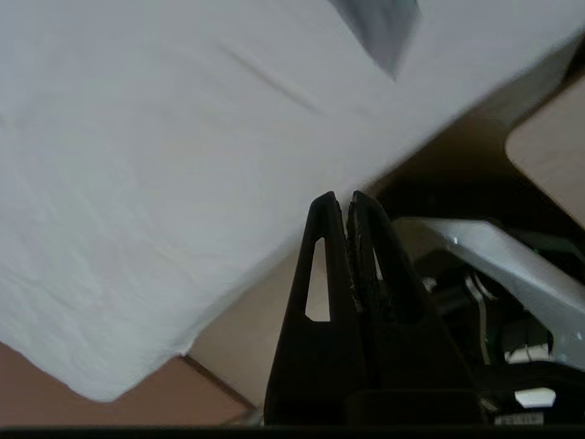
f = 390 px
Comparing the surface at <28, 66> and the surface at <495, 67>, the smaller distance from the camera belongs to the surface at <495, 67>.
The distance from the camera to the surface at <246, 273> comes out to 18.6 inches.
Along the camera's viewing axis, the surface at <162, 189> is 16.5 inches out.
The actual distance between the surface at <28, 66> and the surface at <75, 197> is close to 6.3 inches.
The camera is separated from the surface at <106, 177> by 17.6 inches.
